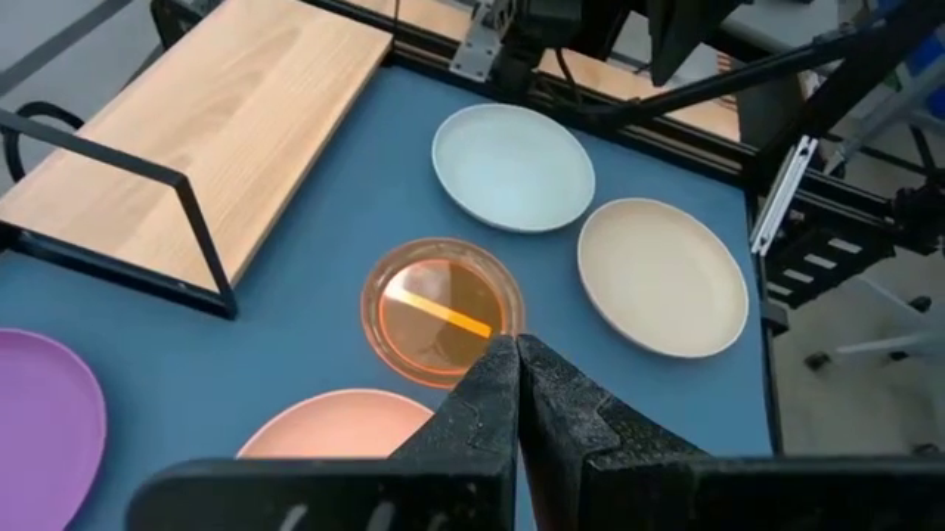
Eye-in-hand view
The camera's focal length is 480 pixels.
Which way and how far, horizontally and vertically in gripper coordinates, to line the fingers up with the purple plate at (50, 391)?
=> You'd move 32.7 cm to the left and 14.9 cm down.
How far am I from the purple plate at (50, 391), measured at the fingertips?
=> It measures 41.2 cm.
